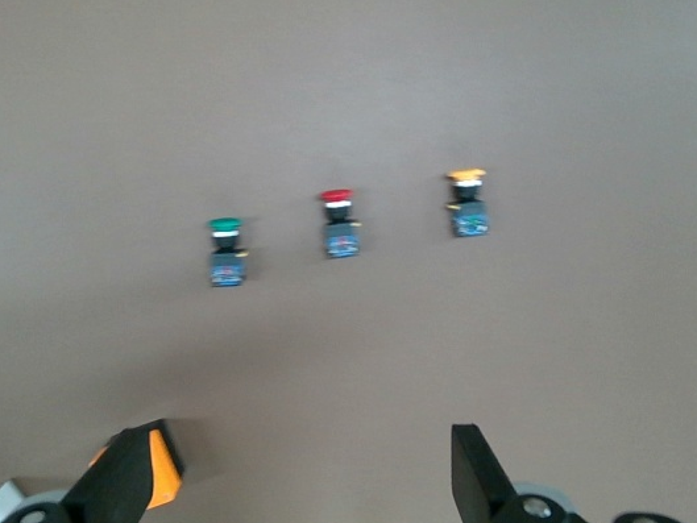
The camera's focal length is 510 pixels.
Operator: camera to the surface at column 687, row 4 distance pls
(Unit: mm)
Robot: Roughly 606 mm.
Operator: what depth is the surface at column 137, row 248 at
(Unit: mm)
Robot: Estimated at 610 mm.
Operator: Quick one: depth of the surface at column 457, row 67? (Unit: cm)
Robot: I'd say 60.1 cm.
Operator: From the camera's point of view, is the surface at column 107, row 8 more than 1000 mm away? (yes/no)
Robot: no
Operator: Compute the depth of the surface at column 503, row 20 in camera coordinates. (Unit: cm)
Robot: The surface at column 503, row 20 sits about 59.6 cm away.
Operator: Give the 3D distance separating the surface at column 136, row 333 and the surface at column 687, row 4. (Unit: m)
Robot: Approximately 0.776 m.
